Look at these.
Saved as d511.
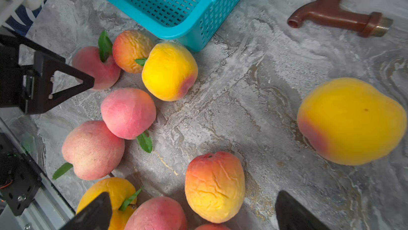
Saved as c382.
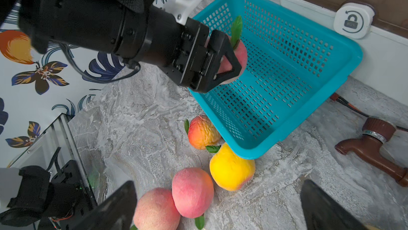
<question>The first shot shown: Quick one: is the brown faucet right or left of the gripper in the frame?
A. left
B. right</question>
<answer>B</answer>
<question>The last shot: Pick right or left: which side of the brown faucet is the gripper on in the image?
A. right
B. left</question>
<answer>B</answer>
